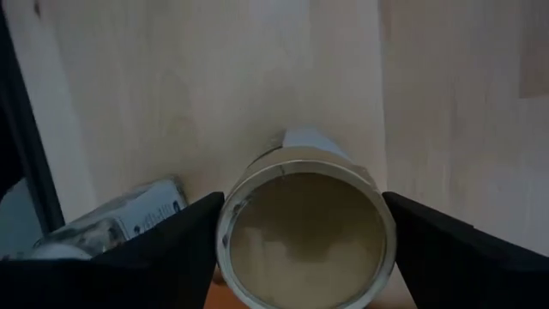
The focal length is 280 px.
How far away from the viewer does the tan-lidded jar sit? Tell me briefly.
Looks like 90 millimeters.
